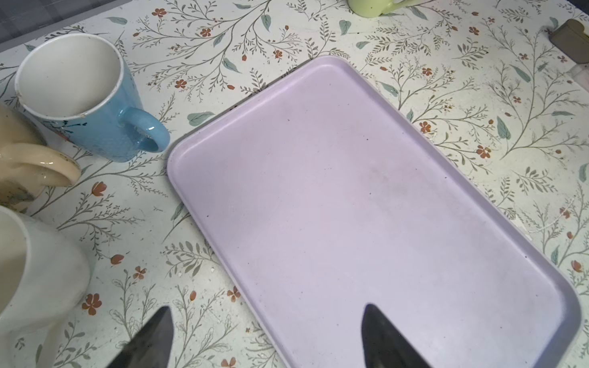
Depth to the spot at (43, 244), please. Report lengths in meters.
roughly 0.166 meters

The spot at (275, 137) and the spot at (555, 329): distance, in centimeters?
roughly 33.2 centimeters

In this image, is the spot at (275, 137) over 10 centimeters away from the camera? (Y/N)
Y

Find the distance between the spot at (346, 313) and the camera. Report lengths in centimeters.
roughly 27.0 centimeters

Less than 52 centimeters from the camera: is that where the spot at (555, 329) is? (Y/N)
Y

